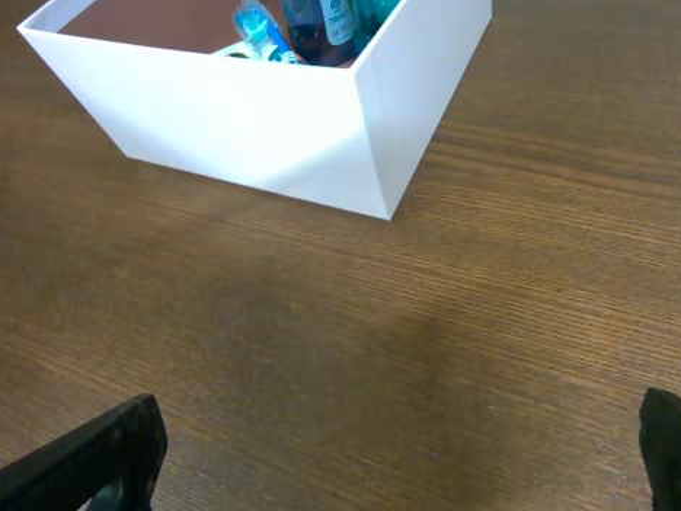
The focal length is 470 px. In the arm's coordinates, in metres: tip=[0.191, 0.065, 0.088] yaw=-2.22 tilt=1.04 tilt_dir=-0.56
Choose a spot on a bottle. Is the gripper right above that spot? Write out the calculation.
Bottle: at (317, 13)
Where the gripper would land: (428, 491)
Offset right in the image ≈ -0.055 m
Offset up in the image ≈ 0.262 m
Image right, in the arm's axes = (cos(yaw), sin(yaw)) = (cos(-2.22), sin(-2.22)) = (-0.605, -0.797)
Image up, in the arm's axes = (-sin(yaw), cos(yaw)) = (0.797, -0.605)
Move = offset right * image right + offset up * image up = -0.055 * (-0.605, -0.797) + 0.262 * (0.797, -0.605) = (0.242, -0.115) m
New position = tip + move = (0.191, 0.065) + (0.242, -0.115) = (0.433, -0.050) m
Distance to move = sqrt(0.242^2 + (-0.115)^2) = 0.268 m
Lined up (within 0.02 m)? 0.268 >= 0.02, so no
